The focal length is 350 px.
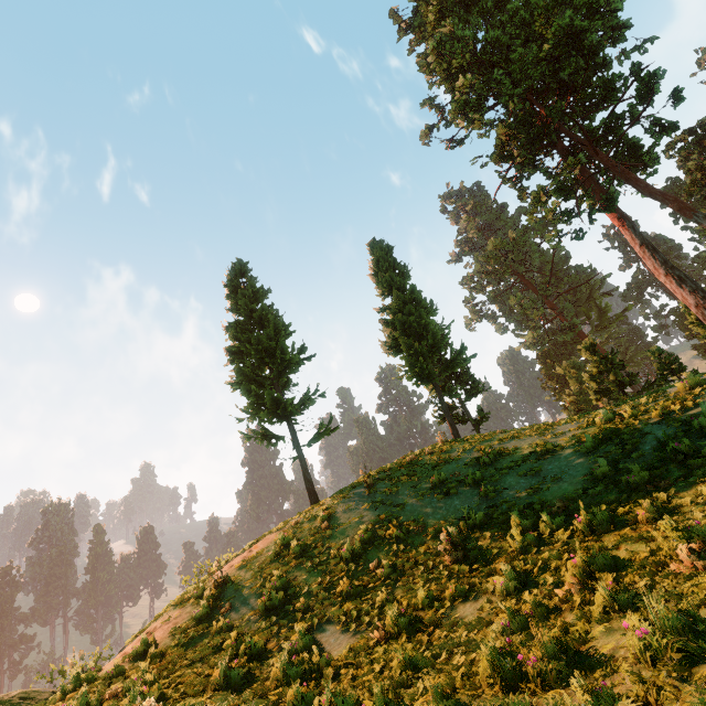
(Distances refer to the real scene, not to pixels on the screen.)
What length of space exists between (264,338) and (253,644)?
47.6 feet

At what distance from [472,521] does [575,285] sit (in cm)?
6256

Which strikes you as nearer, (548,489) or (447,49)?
(548,489)

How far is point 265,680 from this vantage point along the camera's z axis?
6.53 meters

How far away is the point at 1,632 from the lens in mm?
69312

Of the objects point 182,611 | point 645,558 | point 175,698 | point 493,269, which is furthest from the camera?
point 493,269

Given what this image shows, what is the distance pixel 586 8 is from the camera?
853 inches

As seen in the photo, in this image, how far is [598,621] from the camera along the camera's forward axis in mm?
4082

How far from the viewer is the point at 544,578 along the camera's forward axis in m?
5.88

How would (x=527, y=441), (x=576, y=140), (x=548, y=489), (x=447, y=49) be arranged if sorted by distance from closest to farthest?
(x=548, y=489)
(x=527, y=441)
(x=576, y=140)
(x=447, y=49)

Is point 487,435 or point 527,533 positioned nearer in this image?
point 527,533

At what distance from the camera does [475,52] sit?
92.4 ft

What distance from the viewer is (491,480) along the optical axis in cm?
1142

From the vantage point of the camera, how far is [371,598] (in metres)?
8.36

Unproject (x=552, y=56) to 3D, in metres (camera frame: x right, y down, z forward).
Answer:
(13.81, -20.54, 24.48)

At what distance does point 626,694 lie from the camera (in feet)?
8.25

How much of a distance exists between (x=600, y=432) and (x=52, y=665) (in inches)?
1388

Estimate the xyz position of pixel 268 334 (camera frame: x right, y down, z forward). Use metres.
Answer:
(-4.76, -1.03, 19.89)

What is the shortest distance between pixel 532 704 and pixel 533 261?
64.0 metres

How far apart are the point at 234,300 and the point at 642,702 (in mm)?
22258

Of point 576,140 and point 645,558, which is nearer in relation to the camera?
point 645,558

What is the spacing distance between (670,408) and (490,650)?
970 centimetres

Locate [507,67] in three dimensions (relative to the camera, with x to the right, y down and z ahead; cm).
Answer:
(1173, -2158, 2672)
